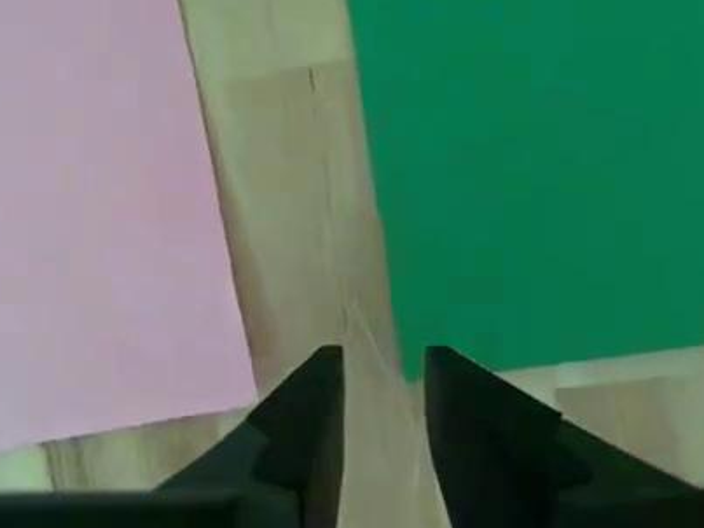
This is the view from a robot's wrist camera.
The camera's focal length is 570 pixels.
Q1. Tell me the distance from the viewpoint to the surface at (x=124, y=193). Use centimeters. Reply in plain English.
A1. Looking through the camera, the surface at (x=124, y=193) is about 18.0 cm away.

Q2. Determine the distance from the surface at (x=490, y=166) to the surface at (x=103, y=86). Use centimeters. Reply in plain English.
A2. Going straight from the surface at (x=490, y=166) to the surface at (x=103, y=86) covers 12.3 cm.

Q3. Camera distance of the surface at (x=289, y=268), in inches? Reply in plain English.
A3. The z-distance from the camera to the surface at (x=289, y=268) is 6.9 in.

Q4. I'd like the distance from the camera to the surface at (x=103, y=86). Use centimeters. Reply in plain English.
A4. The distance from the camera to the surface at (x=103, y=86) is 18.0 cm.

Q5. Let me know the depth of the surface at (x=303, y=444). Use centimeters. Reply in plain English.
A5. The distance between the lens and the surface at (x=303, y=444) is 6.7 cm.

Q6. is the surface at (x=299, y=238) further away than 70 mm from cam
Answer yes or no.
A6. Yes.

